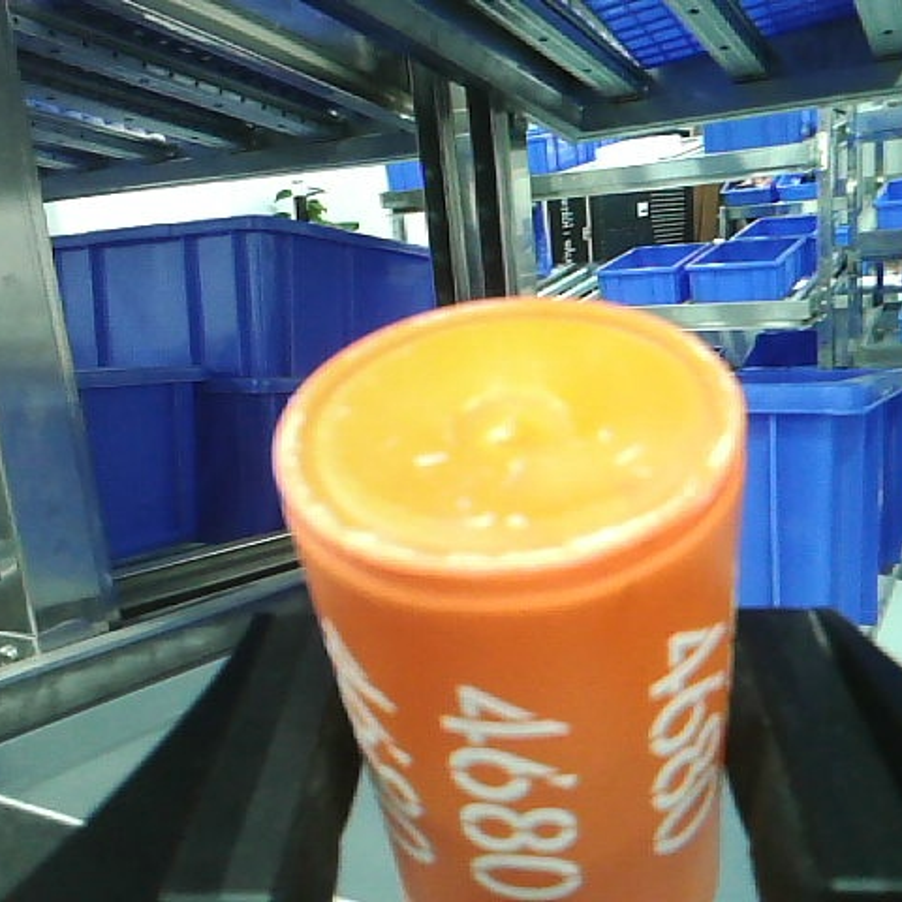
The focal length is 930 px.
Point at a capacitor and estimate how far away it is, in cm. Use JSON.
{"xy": [515, 566], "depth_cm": 7.3}
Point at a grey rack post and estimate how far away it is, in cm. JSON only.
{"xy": [6, 376], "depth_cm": 49.3}
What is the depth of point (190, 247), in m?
0.914
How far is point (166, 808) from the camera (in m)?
0.081
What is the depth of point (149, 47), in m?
0.843
